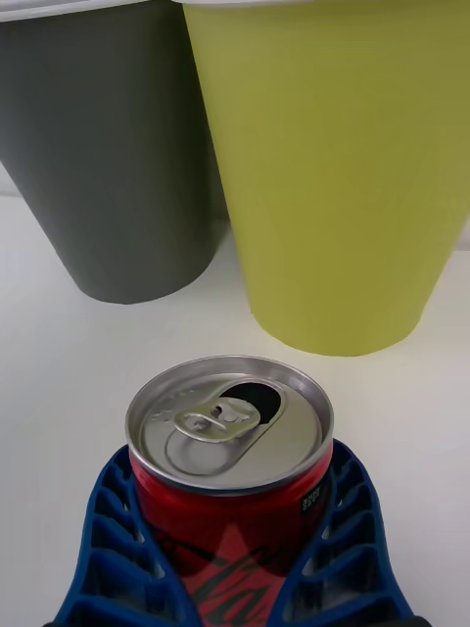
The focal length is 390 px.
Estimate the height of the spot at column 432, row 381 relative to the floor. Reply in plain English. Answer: The spot at column 432, row 381 is 0.000 m above the floor.
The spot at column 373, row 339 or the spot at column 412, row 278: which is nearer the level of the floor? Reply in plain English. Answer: The one that's lower is the spot at column 373, row 339.
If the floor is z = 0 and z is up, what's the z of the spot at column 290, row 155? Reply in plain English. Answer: Measured up from the floor, the spot at column 290, row 155 is at 0.162 m.
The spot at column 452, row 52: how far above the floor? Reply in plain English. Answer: The spot at column 452, row 52 is 0.202 m above the floor.
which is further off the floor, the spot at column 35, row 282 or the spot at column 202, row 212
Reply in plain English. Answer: Of the spot at column 35, row 282 and the spot at column 202, row 212, the spot at column 202, row 212 is higher.
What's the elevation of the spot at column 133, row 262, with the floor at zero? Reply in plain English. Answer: Relative to the floor, the height of the spot at column 133, row 262 is 0.049 m.
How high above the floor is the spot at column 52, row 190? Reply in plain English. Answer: Relative to the floor, the height of the spot at column 52, row 190 is 0.123 m.
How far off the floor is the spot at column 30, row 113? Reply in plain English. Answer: The spot at column 30, row 113 is 0.179 m above the floor.
